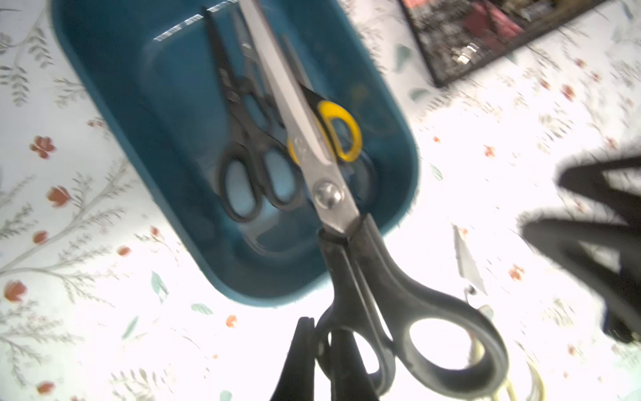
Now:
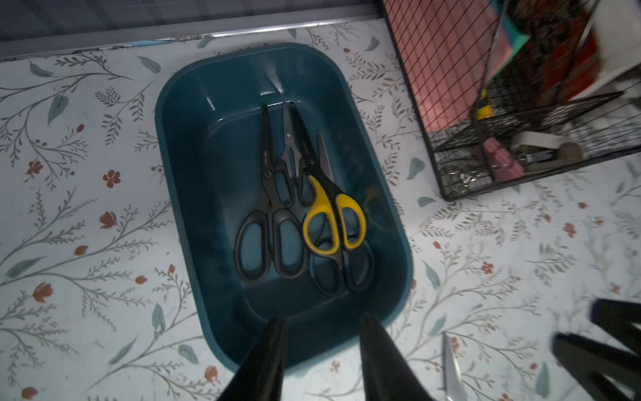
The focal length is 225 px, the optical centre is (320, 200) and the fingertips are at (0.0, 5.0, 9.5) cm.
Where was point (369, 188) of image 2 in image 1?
[355, 89]
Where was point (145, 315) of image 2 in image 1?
[142, 284]
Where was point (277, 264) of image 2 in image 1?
[271, 197]
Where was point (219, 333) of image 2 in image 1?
[230, 280]
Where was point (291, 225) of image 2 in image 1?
[276, 153]
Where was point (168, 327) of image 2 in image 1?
[171, 289]
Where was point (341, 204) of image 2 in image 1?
[326, 113]
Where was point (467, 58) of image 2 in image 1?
out of view
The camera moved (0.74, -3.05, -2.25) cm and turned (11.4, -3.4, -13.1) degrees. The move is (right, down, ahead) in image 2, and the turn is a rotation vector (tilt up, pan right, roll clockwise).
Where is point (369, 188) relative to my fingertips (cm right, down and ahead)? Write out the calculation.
Same point in image 1: (355, 89)
Lens distortion: small, but non-square pixels can throw off triangulation
Depth by eye ≈ 21.0 cm
Right of the camera = (x - centre x) · depth / focal length = (369 - 320) · 21.0 / 225 = 4.6 cm
Down from the camera = (y - centre y) · depth / focal length = (188 - 200) · 21.0 / 225 = -1.1 cm
Offset = (right, down, depth) - fingertips = (4.6, -1.1, 21.0) - (0.0, 5.0, 9.5) = (4.6, -6.1, 11.5) cm
If I closed now, would that point be between the fingertips? no
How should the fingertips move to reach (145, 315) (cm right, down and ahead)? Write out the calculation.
Same point in image 1: (142, 284)
Lens distortion: small, but non-square pixels can throw off triangulation
Depth by eye ≈ 20.6 cm
Right of the camera ≈ -16.0 cm
Down from the camera ≈ 9.9 cm
Offset = (right, down, depth) - fingertips = (-16.0, 9.9, 20.6) - (0.0, 5.0, 9.5) = (-16.0, 4.9, 11.1) cm
If I closed now, would that point be between the fingertips? no
